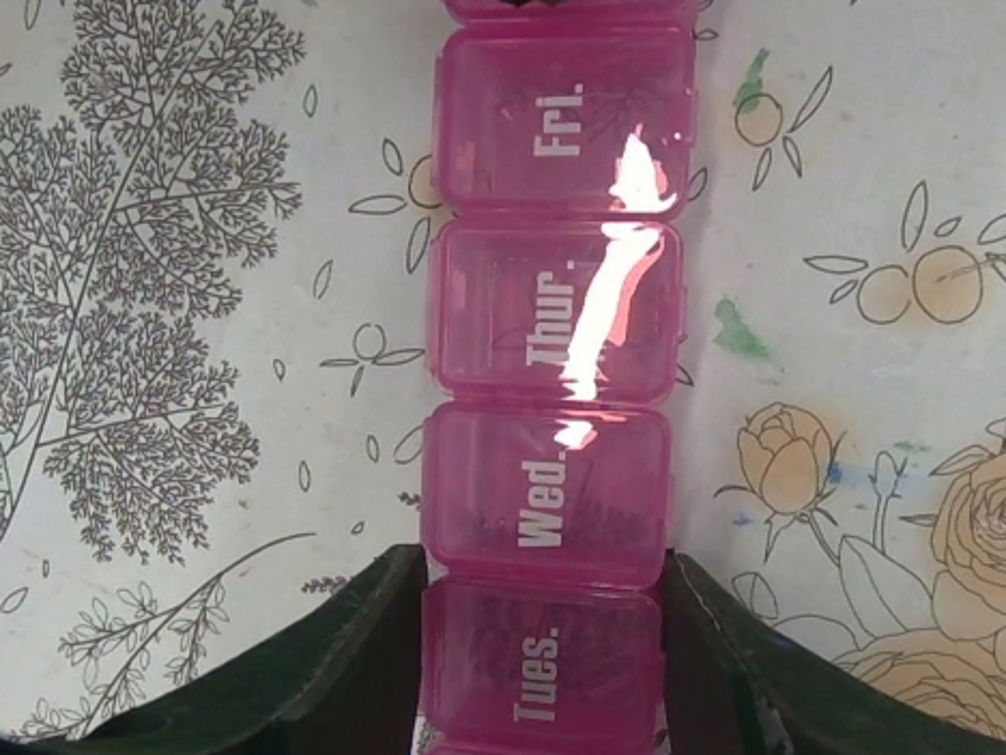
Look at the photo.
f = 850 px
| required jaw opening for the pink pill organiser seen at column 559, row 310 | 3 cm |
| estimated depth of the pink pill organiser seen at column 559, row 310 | 13 cm |
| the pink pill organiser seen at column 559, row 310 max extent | 4 cm |
